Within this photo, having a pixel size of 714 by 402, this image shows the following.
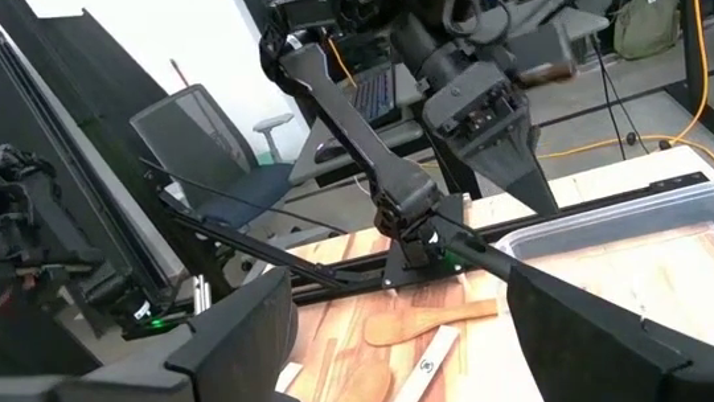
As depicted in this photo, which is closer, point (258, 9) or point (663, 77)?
point (663, 77)

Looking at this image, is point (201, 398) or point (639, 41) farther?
point (639, 41)

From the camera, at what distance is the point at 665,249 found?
19.73 inches

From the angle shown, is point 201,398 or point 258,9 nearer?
point 201,398

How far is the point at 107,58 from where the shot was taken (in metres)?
3.038

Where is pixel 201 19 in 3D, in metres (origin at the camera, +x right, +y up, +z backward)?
(-1.226, 1.435, -3.388)

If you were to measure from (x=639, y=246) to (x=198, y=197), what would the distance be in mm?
2235

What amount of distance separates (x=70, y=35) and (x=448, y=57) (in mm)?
3361

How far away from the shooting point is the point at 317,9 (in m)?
0.445

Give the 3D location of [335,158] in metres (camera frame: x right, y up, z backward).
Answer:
(-0.055, 0.111, -1.105)

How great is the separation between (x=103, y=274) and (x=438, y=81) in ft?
2.464

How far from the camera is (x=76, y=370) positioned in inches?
82.38

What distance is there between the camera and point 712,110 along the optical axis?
2.195 m

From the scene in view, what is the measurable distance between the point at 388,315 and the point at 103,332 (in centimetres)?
305.5

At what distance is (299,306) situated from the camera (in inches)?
27.94

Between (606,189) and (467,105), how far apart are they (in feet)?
1.493

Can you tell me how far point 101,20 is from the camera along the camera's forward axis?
3245 millimetres

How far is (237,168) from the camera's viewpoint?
2.683 meters

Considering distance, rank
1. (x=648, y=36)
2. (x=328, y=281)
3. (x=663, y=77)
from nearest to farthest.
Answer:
(x=328, y=281) → (x=663, y=77) → (x=648, y=36)

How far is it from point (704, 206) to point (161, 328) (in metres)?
0.928

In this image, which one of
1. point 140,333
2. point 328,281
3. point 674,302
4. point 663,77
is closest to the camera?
point 674,302

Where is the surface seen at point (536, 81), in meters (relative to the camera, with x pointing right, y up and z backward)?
(0.141, 0.094, -0.331)

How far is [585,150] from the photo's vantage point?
241.3 cm
